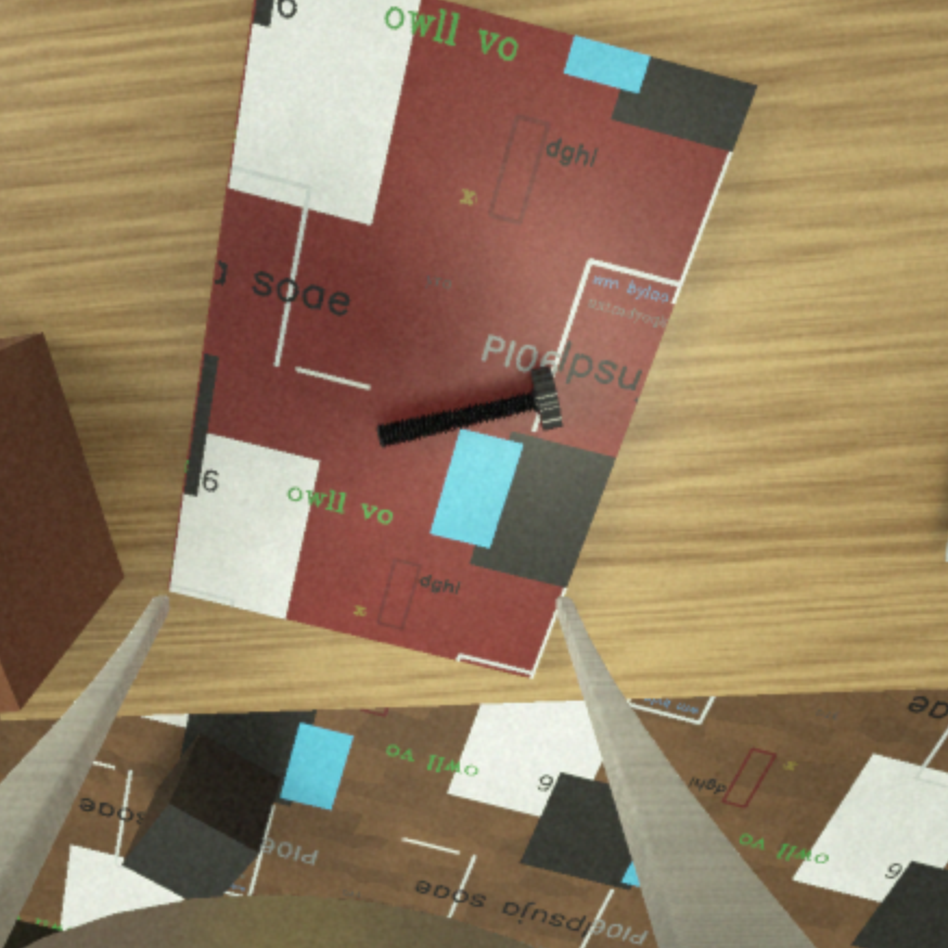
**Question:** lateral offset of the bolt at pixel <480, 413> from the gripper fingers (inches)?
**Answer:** 1.2 in to the right.

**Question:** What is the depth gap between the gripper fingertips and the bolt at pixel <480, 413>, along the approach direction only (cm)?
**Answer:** 8.8 cm.

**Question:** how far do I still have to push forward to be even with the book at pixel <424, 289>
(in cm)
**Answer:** 10.1 cm.

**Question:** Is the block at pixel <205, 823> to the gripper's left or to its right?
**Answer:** Left.

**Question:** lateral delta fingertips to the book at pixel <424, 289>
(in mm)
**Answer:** 14 mm to the right.

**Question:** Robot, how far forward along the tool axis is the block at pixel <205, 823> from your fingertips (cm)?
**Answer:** 7.5 cm.

